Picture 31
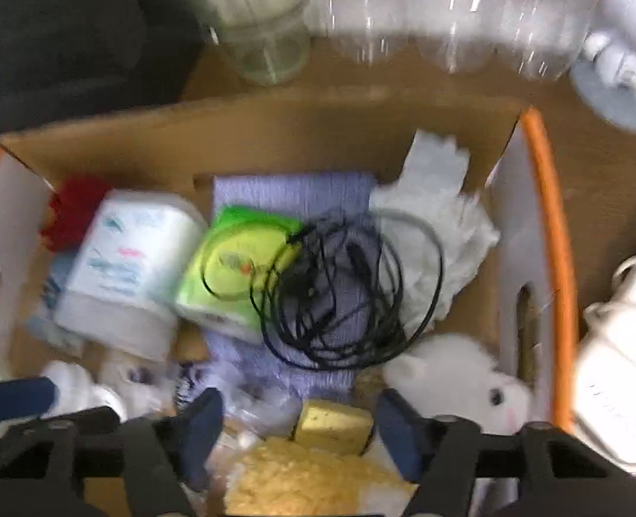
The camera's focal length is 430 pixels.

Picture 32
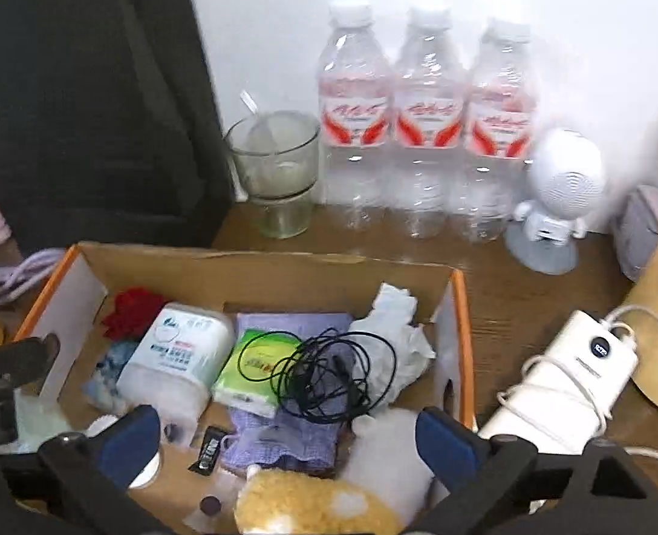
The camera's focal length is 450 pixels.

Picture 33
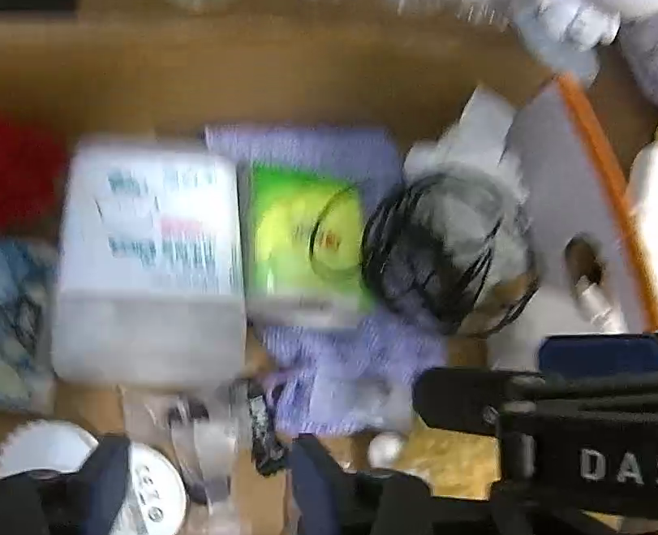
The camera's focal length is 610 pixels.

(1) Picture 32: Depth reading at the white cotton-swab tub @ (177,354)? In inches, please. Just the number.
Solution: 12.2
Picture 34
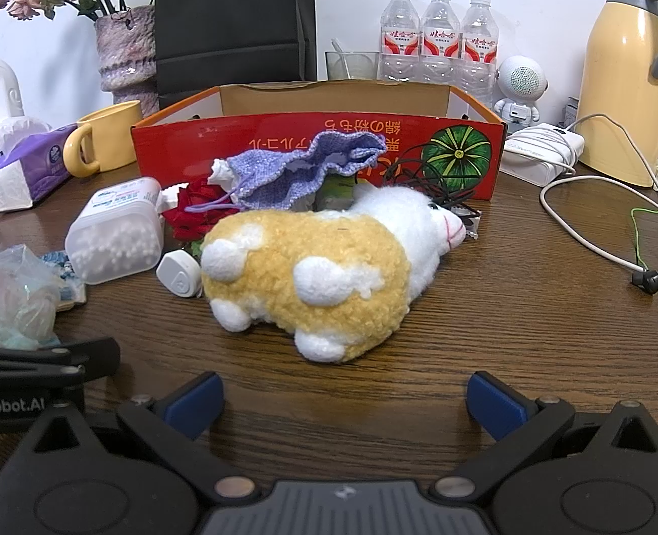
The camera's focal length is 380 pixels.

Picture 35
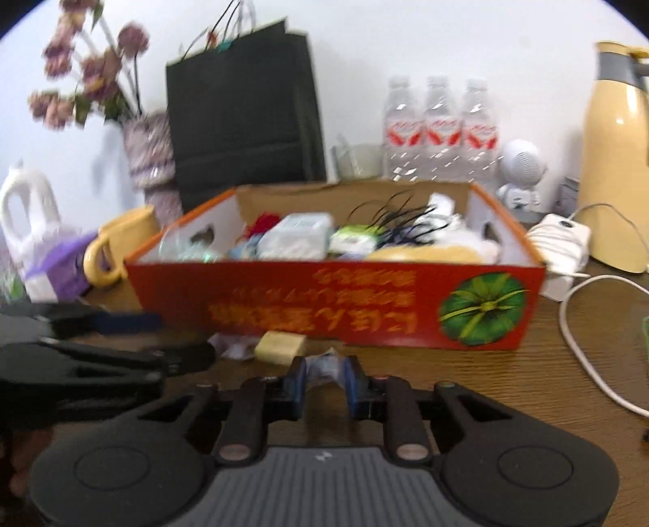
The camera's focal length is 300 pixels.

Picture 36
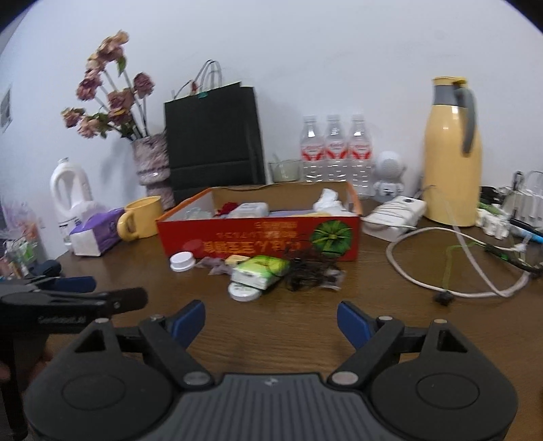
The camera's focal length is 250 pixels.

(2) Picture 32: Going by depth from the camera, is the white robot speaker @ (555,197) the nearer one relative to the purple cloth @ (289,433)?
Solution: no
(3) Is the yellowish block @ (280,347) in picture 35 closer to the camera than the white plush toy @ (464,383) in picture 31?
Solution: no
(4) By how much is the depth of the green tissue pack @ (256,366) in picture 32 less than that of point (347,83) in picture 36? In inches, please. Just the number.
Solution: 9.1
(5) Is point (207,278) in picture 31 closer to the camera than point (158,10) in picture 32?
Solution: yes
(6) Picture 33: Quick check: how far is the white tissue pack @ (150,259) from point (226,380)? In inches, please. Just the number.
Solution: 2.0
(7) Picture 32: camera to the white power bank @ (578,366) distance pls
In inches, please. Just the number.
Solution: 11.7
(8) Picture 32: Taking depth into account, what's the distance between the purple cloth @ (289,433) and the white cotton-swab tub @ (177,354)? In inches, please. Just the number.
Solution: 4.0
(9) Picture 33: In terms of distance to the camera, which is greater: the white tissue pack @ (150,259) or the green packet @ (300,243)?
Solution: green packet
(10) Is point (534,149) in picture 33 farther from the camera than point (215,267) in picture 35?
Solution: yes
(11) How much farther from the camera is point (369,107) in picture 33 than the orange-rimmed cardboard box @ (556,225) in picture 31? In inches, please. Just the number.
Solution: 4.6
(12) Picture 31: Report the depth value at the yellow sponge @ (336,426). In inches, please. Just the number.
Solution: 7.0
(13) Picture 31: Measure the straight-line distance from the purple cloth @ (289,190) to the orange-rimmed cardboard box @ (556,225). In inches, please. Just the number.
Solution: 5.8
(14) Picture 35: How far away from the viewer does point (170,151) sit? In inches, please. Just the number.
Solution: 18.9
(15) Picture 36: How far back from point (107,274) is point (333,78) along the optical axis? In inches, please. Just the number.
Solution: 6.2
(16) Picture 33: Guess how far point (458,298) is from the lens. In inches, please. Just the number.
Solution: 9.6
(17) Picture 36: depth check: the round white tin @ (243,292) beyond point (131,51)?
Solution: no
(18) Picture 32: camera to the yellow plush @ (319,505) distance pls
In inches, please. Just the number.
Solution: 8.9
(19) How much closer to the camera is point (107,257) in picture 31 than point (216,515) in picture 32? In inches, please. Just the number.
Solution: 2.0
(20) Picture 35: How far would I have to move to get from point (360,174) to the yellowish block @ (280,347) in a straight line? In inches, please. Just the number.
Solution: 14.4
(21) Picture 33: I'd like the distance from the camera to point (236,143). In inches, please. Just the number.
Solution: 10.4
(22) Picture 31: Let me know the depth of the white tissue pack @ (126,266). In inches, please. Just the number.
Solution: 8.2
